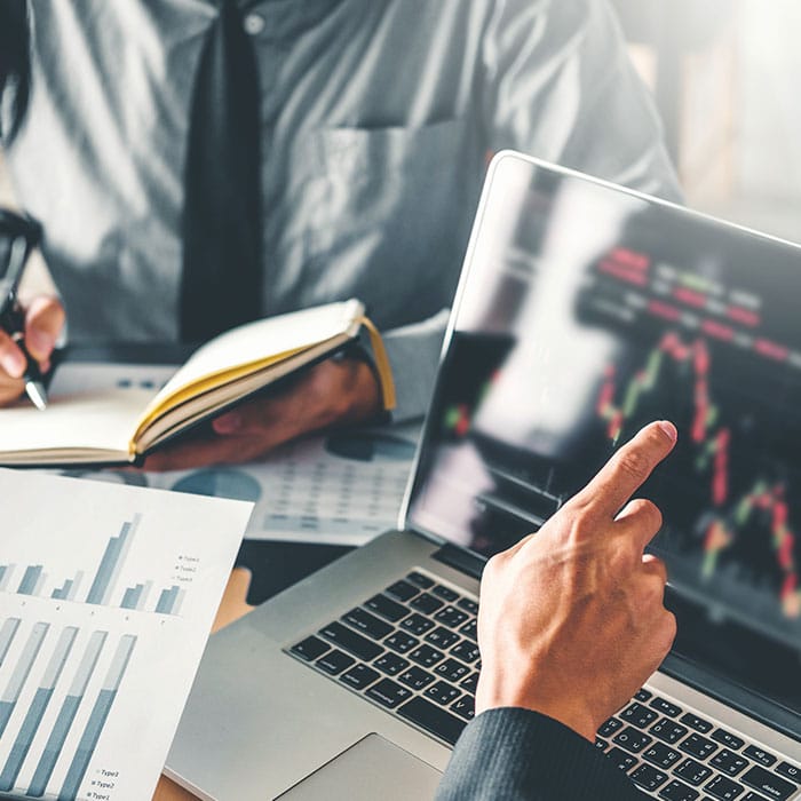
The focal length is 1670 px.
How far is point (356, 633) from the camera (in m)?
1.300
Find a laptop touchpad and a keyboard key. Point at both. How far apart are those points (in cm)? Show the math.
Laptop touchpad: at (369, 775), depth ≈ 118.1 cm
Keyboard key: at (433, 719), depth ≈ 122.4 cm
Difference in the image plane ≈ 5.6 cm
Depth difference = 122.4 − 118.1 = 4.3 cm
Total distance = √(difference in the image plane² + depth difference²) = √(5.6² + 4.3²) = 7.1 cm
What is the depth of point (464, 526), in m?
1.387
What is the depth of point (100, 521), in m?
1.273
